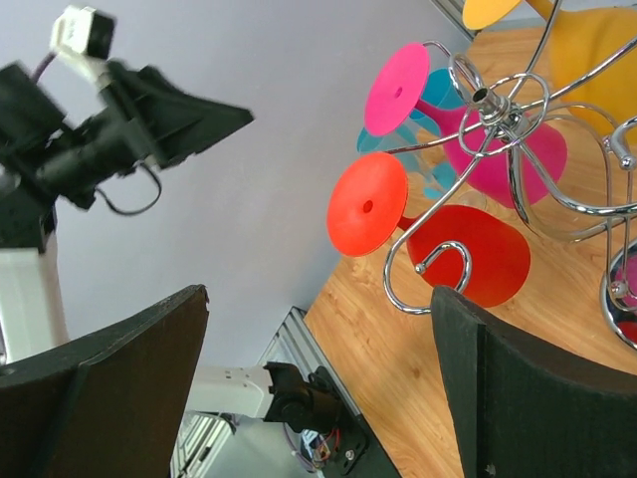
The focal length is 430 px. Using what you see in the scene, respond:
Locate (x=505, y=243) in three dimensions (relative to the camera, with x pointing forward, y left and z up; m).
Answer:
(0.350, -0.156, -0.004)

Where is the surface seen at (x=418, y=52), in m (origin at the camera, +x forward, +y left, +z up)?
(0.312, -0.074, 0.138)

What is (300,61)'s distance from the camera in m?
0.803

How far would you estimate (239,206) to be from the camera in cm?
86.4

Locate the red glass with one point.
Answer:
(497, 261)

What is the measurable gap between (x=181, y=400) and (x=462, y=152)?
0.950ft

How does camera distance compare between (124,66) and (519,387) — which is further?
(124,66)

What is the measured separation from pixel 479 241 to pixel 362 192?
4.46 inches

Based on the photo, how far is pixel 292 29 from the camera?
2.555ft

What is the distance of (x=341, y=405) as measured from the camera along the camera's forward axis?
0.709 metres

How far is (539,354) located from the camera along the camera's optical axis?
3.24 inches

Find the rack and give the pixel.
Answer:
(554, 149)

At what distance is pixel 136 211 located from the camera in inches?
31.40

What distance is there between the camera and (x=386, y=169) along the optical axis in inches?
11.18

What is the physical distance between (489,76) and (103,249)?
30.71 inches

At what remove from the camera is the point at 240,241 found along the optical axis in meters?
0.892

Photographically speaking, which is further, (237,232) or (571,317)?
(237,232)

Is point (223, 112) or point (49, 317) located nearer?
point (223, 112)

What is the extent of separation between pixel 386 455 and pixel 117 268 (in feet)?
1.909
